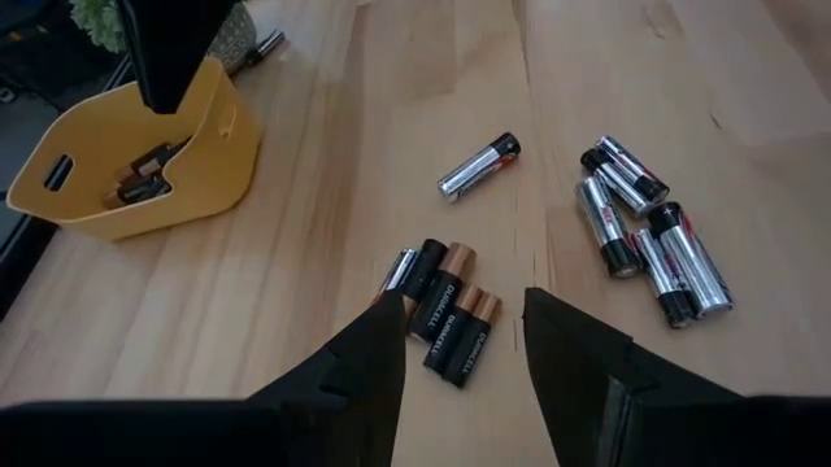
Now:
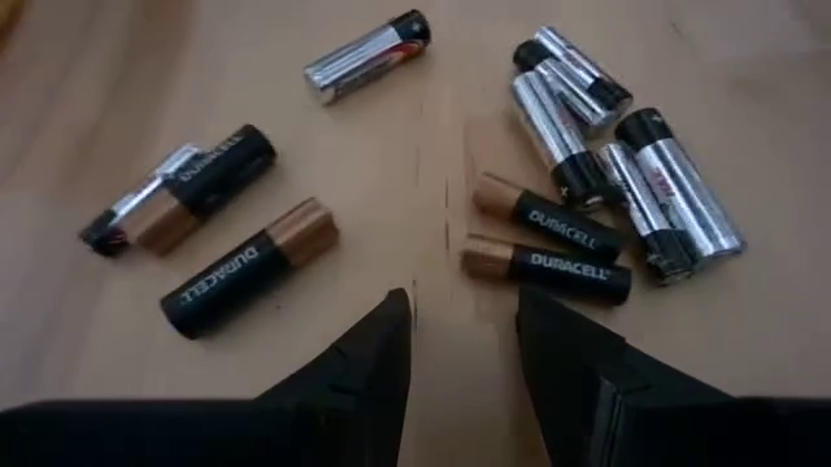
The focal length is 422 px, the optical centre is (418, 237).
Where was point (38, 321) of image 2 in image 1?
[304, 339]
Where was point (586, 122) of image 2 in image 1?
[633, 209]
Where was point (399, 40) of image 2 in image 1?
[498, 156]
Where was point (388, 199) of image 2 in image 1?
[495, 267]
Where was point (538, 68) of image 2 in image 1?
[597, 170]
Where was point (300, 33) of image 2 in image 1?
[432, 148]
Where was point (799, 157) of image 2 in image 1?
[805, 229]
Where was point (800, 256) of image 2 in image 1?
[791, 307]
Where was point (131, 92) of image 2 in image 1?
[333, 198]
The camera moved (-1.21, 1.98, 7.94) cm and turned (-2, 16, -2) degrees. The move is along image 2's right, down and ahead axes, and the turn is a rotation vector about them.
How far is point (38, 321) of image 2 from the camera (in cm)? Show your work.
In image 1: (304, 339)
Lens distortion: small
With the camera's turn undone = (304, 339) rotated by (2, -16, 2) degrees = (161, 329)
Shift in x = 161 - 38 = 123 px
Pixels from centre = 161 - 418 = -257 px
Depth = (focal length · move right - pixels from centre · move ahead) / shift = (422 · (-1.21) - (-257) · 7.94) / 123 = (-510.62 - (-2040.58)) / 123 = 1529.96 / 123 = 12.4 cm
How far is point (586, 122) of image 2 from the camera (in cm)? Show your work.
In image 1: (633, 209)
Lens distortion: small
With the camera's turn undone = (633, 209) rotated by (2, -16, 2) degrees = (501, 202)
Shift in x = 501 - 586 = -85 px
Pixels from centre = 501 - 418 = 83 px
Depth = (focal length · move right - pixels from centre · move ahead) / shift = (422 · (-1.21) - 83 · 7.94) / (-85) = (-510.62 - 659.02) / (-85) = -1169.64 / (-85) = 13.8 cm
